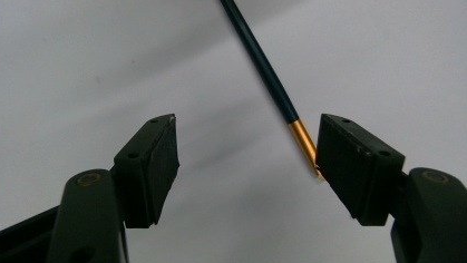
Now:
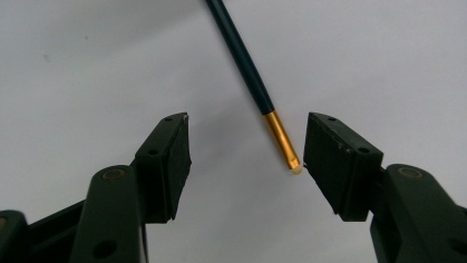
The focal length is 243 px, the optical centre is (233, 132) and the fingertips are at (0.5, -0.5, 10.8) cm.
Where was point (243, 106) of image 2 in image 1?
[265, 112]
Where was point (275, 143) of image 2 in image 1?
[302, 151]
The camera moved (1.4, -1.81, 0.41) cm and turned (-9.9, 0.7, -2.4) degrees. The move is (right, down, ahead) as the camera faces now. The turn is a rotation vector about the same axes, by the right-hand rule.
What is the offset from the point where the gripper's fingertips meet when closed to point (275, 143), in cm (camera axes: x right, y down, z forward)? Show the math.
Match in image 1: (302, 151)
Lens distortion: small
Corrected for the turn = (302, 151) rotated by (9.9, -0.7, 2.4) degrees = (299, 112)
Disparity in y = 112 - 143 = -31 px
Pixels from centre = 112 - 132 = -20 px
Depth = (focal length × move down - pixels from centre × move ahead) / disparity = (243 × (-1.81) - (-20) × 0.41) / (-31) = (-439.83 - (-8.2)) / (-31) = -431.63 / (-31) = 13.9 cm
Right of the camera = (x - centre x) × depth / focal length = (275 - 233) × 13.9 / 243 = 2.4 cm
Down from the camera = (y - centre y) × depth / focal length = (143 - 132) × 13.9 / 243 = 0.6 cm
From the fingertips = (right, down, depth) - fingertips = (2.4, 0.6, 13.9) - (0.5, -0.5, 10.8) = (1.9, 1.1, 3.1) cm
Between the fingers? no
